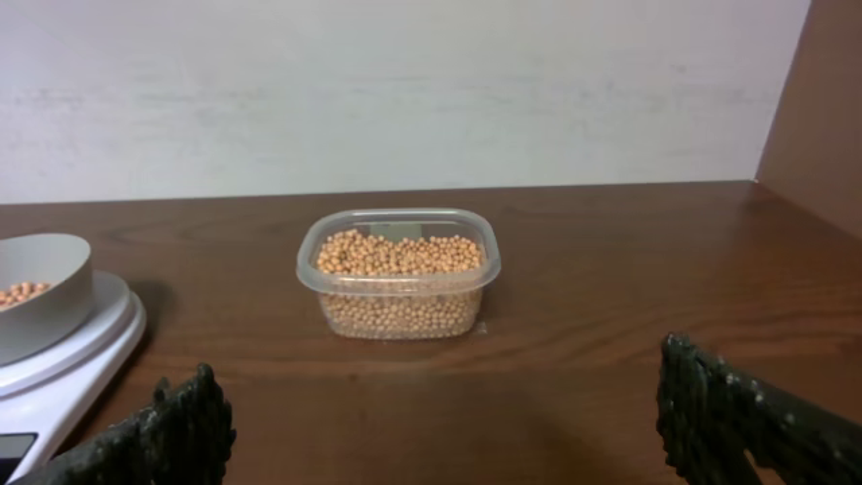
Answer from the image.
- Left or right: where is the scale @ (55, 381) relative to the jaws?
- Left, judging by the image.
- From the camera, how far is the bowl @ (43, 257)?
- About 0.363 m.
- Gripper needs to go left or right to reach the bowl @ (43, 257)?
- I'd say left.
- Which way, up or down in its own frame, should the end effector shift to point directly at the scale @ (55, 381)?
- The gripper should go down.
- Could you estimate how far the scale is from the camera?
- Looks like 0.301 m.
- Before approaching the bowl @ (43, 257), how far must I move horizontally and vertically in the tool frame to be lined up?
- You'd move 0.323 m left and 0.093 m down.
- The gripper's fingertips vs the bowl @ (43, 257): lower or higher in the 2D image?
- In the 2D image, the gripper's fingertips appear lower than the bowl @ (43, 257).
